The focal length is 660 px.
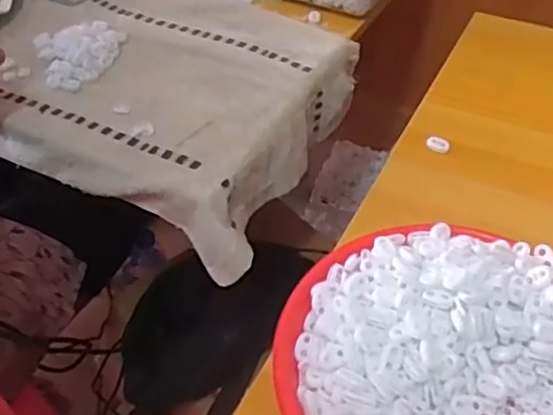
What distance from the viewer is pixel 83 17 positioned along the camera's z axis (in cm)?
79.1

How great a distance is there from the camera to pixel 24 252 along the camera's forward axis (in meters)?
0.686

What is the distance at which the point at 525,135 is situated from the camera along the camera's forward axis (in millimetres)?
658

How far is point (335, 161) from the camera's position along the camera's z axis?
1.246m

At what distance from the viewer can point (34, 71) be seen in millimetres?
723

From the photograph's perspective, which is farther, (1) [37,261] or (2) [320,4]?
(2) [320,4]

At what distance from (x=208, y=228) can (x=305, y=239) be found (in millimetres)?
272

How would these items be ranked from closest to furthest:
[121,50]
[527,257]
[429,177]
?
[527,257] → [429,177] → [121,50]

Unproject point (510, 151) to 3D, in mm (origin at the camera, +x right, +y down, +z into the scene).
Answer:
(228, -55, 638)

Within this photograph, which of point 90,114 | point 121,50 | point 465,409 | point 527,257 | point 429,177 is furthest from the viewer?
point 121,50

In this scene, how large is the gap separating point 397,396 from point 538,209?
9.85 inches

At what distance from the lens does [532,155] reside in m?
0.637

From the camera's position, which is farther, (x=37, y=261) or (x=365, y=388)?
(x=37, y=261)

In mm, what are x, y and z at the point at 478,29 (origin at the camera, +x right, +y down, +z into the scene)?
(232, -205, 746)

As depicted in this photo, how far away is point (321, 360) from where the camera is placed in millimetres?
459

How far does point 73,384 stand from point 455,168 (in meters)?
0.755

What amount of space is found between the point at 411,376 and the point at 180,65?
438 millimetres

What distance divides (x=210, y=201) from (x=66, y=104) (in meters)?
0.211

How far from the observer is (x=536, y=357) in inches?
18.24

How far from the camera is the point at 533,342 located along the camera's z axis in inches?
18.42

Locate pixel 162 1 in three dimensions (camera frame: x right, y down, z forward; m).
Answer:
(-0.142, -0.259, 0.822)

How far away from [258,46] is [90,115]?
20.6 cm

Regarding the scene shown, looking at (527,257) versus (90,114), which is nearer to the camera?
(527,257)
